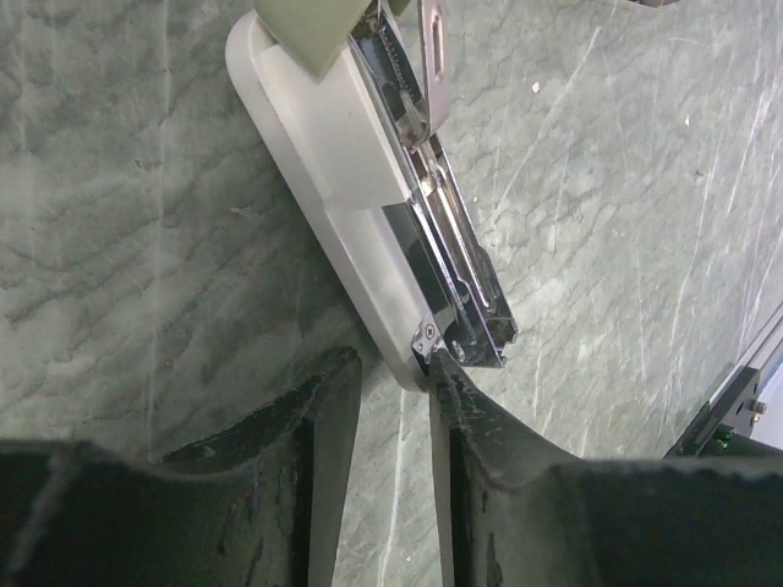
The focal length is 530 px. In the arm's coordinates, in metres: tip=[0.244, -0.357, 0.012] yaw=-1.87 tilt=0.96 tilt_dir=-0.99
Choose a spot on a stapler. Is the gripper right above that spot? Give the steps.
Stapler: at (348, 116)
Where the gripper would land: (388, 358)
Gap right in the image ≈ -0.029 m
Gap up in the image ≈ 0.060 m
Image right, in the arm's axes = (cos(yaw), sin(yaw)) = (cos(-1.87), sin(-1.87)) = (-0.295, -0.956)
Image up, in the arm's axes = (-sin(yaw), cos(yaw)) = (0.956, -0.295)
Move = gap right · image right + gap up · image up = -0.029 · (-0.295, -0.956) + 0.060 · (0.956, -0.295) = (0.066, 0.010) m
New position = tip + move = (0.244, -0.357) + (0.066, 0.010) = (0.310, -0.347) m
Length of the move = √(0.066² + 0.010²) = 0.067 m
Lined up (within 0.02 m)? 0.067 ≥ 0.02, so no
